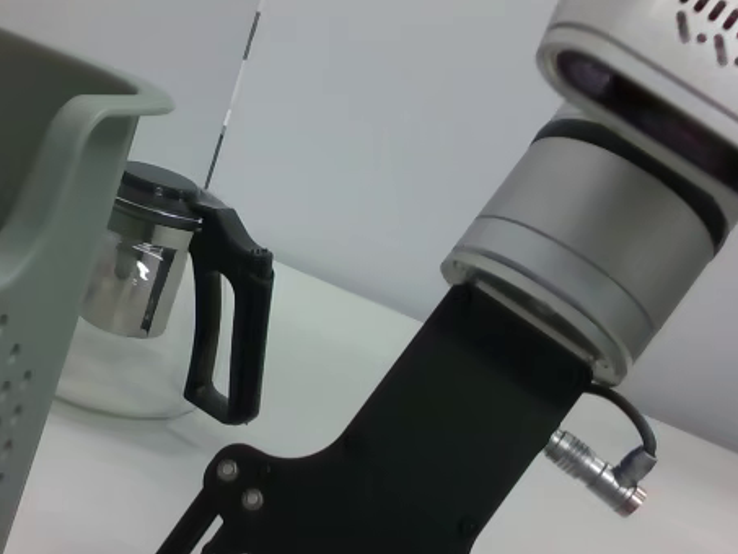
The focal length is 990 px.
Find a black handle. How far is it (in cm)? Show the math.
Position in the image: (224, 250)
Edges: (225, 422), (233, 211)
Span in pixels = sqrt((233 - 225)**2 + (422 - 211)**2) = 211 px
Actual span ~ 10.7 cm
Depth = focal length * actual span / span in pixels = 990 * 10.7 / 211 = 50.2 cm
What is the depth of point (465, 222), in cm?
86.6
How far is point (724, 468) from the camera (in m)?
0.740
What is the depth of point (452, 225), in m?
0.871
